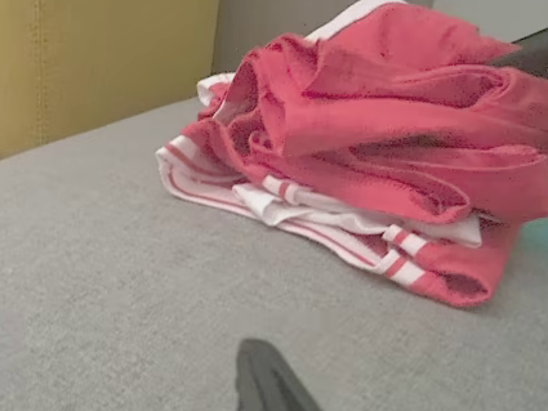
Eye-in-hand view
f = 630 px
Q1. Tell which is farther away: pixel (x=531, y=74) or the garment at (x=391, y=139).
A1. pixel (x=531, y=74)

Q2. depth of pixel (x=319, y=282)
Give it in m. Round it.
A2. 0.27 m

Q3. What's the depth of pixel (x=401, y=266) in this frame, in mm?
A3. 283 mm

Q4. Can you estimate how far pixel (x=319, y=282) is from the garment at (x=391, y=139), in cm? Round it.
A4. 7 cm

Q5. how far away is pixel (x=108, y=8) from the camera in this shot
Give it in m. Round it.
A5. 0.62 m

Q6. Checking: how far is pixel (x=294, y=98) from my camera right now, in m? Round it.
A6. 0.31 m

